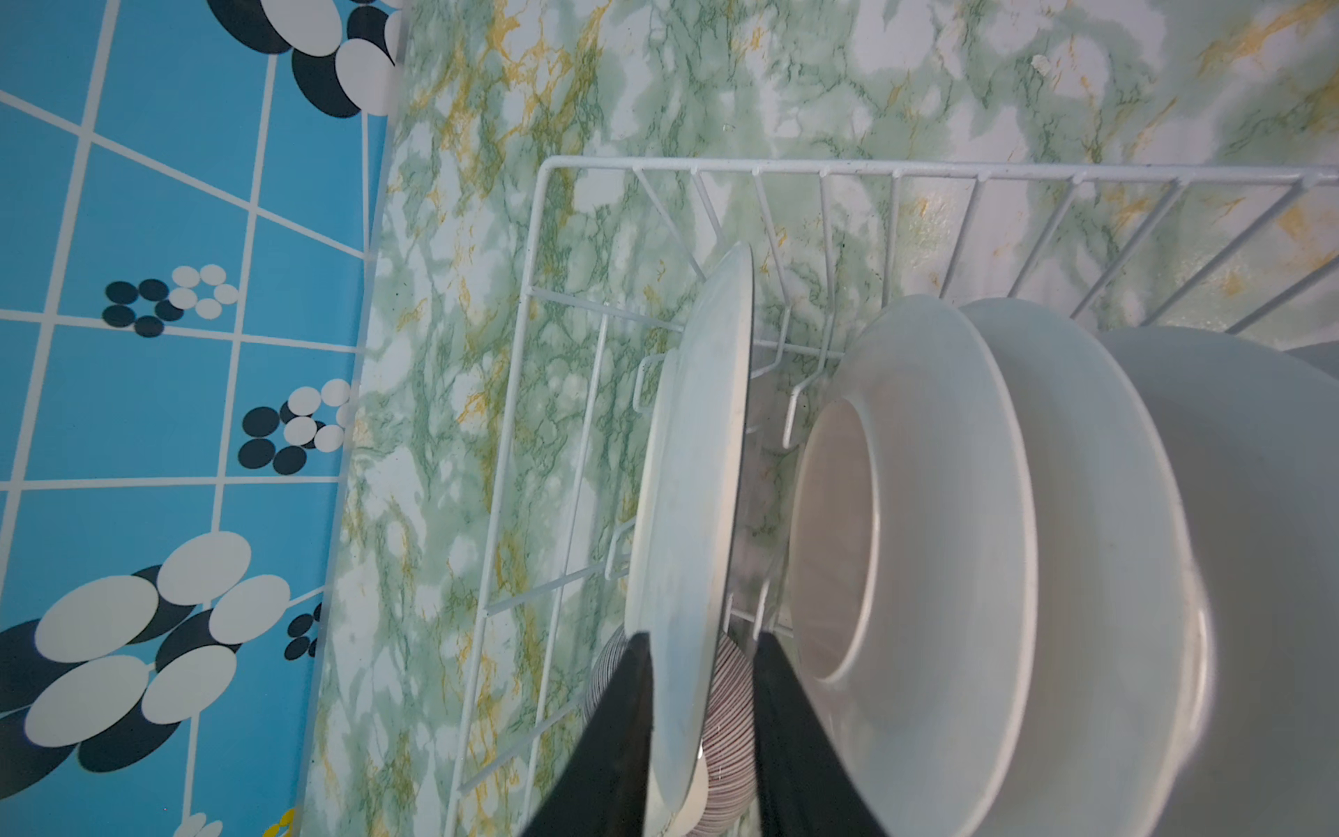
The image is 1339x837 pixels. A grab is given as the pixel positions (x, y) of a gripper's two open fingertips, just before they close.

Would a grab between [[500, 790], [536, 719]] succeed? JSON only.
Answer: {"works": false, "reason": "slips"}

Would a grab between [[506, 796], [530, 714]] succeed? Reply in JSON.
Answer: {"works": false, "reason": "slips"}

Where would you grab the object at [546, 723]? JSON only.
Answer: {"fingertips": [[495, 712], [542, 800]]}

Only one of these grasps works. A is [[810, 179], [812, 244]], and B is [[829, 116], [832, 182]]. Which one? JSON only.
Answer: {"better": "A", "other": "misses"}

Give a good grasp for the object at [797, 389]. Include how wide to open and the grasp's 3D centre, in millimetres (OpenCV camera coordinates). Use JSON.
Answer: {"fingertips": [[794, 353], [847, 167]], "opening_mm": 80, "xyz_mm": [54, -53, 212]}

